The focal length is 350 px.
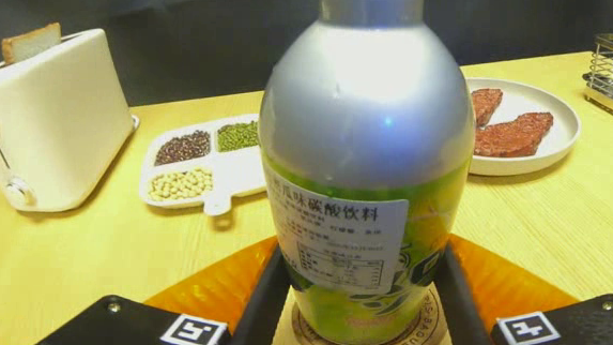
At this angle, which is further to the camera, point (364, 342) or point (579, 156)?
point (579, 156)

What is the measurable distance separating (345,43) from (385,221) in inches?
2.01

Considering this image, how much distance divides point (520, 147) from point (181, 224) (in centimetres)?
28.9

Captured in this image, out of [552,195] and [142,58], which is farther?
[142,58]

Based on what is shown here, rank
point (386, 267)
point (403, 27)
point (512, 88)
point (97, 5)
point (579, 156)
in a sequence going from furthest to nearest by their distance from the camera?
1. point (97, 5)
2. point (512, 88)
3. point (579, 156)
4. point (386, 267)
5. point (403, 27)

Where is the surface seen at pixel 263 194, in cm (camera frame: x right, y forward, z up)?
(-3.5, 28.7, -2.1)

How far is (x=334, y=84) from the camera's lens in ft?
0.25

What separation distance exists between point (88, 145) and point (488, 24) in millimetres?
682

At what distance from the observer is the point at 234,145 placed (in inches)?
13.56

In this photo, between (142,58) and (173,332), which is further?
(142,58)

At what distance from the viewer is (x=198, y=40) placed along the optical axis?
505 millimetres

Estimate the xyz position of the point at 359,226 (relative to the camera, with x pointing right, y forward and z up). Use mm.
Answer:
(13, 89, -16)

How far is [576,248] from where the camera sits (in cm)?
18.6

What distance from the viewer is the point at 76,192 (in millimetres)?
275

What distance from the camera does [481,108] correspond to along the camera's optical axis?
32.5 cm

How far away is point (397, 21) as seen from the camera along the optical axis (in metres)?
0.07

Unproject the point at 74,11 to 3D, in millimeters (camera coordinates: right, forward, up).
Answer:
(-416, 442, 274)

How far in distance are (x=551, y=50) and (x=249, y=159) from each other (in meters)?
0.70

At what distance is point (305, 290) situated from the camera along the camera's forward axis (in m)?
0.13

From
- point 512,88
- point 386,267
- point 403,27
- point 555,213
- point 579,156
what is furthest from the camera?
point 512,88

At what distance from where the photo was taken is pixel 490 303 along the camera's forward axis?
0.09 meters

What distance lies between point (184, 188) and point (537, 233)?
0.28 meters

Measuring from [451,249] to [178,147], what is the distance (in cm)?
29.9
